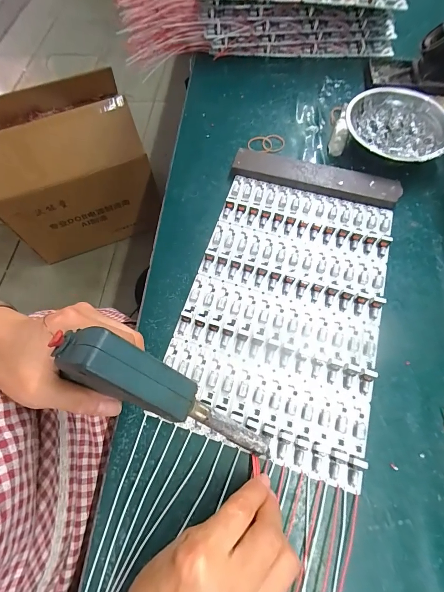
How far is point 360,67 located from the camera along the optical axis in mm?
468

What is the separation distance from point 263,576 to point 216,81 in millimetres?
580

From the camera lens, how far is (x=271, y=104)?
0.44 meters

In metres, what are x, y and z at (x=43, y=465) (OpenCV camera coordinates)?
(-0.158, 0.150, 0.275)

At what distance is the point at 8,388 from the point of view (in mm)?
209

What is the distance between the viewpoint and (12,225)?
94.3 centimetres

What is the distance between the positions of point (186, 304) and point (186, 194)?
0.15 metres

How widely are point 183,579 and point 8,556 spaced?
0.11 m

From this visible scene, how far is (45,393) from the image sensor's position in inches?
8.13

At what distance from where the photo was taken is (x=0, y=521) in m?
0.17

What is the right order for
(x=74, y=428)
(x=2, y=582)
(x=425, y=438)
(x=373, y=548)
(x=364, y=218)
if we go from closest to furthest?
(x=2, y=582) < (x=373, y=548) < (x=425, y=438) < (x=74, y=428) < (x=364, y=218)

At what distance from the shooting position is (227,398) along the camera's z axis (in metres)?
0.29

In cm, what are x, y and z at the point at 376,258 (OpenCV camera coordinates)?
(16.8, -4.2, 34.8)

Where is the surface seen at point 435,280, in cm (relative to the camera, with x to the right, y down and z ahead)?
(22.6, -1.8, 34.4)

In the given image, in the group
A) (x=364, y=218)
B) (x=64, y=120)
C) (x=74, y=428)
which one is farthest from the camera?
(x=64, y=120)

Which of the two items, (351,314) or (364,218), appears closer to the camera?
(351,314)

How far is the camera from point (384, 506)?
0.27 meters

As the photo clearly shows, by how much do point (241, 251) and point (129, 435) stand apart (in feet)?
0.70

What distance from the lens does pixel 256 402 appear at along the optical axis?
0.29 metres

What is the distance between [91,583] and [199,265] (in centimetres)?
28.2

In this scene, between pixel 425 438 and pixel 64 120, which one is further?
pixel 64 120

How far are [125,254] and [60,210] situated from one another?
12.88 inches

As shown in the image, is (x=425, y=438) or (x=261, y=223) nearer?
(x=425, y=438)
